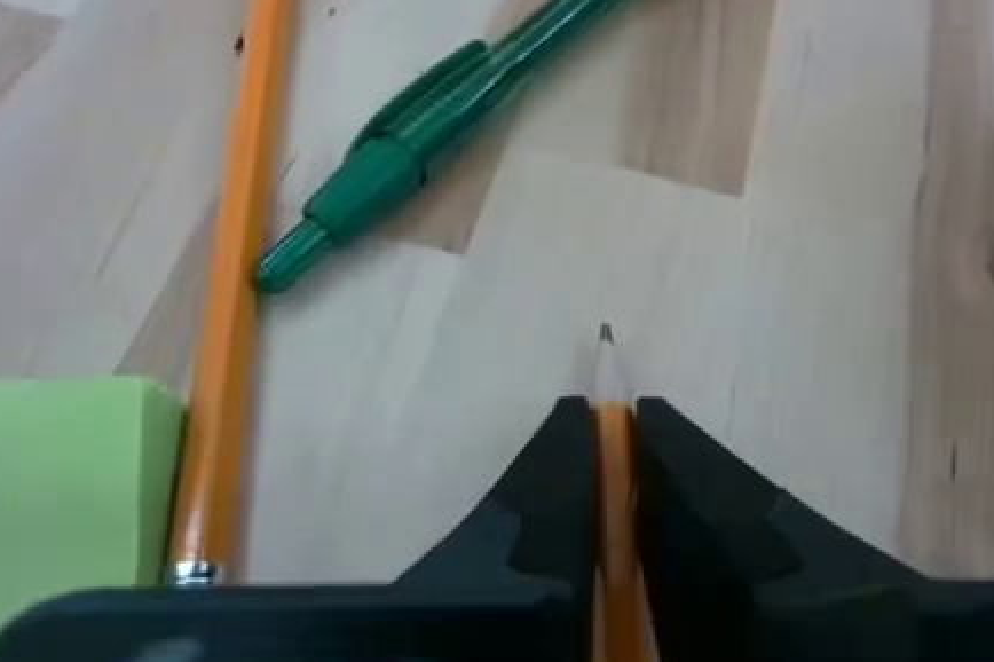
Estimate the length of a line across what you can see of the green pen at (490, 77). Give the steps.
Physical size ≈ 1.1 cm
Endpoints: (463, 46), (508, 98)
Size in the image = sqrt((508 - 463)^2 + (98 - 46)^2) = 69 px
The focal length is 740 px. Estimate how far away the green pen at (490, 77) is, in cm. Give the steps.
Depth = focal length * physical size / size in the image = 740 * 1.1 / 69 = 11.8 cm
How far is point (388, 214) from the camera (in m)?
0.12
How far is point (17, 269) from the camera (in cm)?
11.0
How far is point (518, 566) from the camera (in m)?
0.06
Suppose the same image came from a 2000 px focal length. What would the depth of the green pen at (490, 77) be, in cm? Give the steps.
Depth = focal length * physical size / size in the image = 2000 * 1.1 / 69 = 31.9 cm
